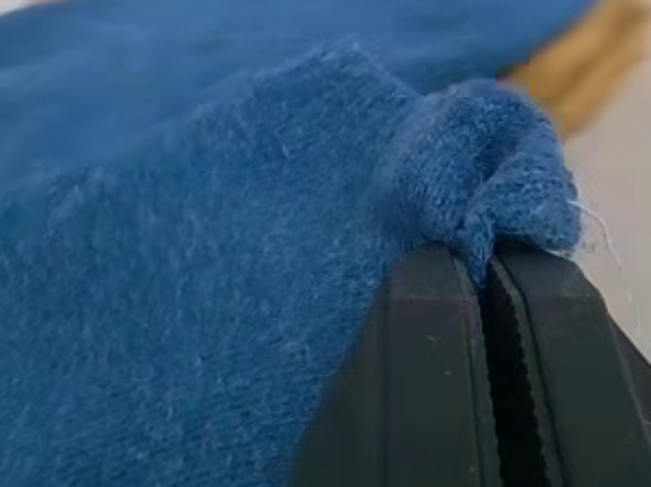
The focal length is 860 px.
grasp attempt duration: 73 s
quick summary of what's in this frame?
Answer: A dark two-jaw gripper is pinching a bunched-up bit of fuzzy blue fabric, with a blurry tan-orange item behind it.
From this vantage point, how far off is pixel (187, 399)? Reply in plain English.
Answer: Maybe 108 mm.
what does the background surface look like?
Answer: It's a plain, pale off-white or beige surface, out of focus.
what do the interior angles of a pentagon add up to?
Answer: They add up to 540 degrees.
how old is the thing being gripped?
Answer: Can't tell its age from a photo.
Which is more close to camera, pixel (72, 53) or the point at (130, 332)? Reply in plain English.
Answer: The point at (130, 332) is closer.
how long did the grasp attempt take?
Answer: It took 73 s.
